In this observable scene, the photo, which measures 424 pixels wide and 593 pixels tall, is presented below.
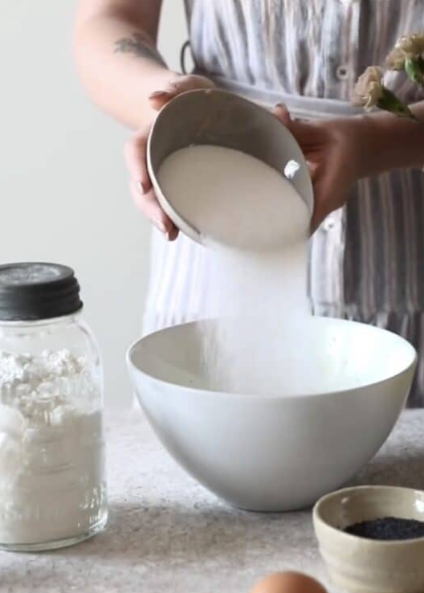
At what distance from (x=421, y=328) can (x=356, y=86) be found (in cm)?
47

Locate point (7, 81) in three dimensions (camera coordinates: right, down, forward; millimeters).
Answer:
(-365, -384, 2140)

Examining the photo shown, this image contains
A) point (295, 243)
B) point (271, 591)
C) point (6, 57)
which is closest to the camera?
point (271, 591)

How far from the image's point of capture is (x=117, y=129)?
2.17 m

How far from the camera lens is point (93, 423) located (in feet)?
3.06

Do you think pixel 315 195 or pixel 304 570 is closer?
pixel 304 570

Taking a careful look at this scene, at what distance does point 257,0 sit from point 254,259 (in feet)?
1.42

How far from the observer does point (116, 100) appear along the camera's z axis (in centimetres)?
134

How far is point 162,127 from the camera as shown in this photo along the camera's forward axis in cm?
103

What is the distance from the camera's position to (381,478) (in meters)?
1.04

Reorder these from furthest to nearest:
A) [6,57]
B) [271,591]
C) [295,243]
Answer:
[6,57] > [295,243] > [271,591]

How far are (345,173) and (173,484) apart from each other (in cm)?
34

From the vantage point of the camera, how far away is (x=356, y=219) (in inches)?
55.2

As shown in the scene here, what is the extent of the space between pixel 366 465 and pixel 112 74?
0.55 m

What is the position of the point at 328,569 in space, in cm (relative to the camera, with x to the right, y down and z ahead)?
(8, 19, 85)

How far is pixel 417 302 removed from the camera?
54.9 inches

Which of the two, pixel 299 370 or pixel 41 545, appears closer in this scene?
pixel 41 545

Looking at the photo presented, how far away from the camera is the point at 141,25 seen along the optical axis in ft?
4.83

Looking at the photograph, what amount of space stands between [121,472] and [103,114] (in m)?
1.19

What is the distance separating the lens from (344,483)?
3.20ft

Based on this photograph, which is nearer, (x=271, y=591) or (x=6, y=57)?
(x=271, y=591)

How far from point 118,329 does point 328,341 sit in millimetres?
1217

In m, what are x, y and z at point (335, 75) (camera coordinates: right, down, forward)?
(0.14, -0.25, 1.37)
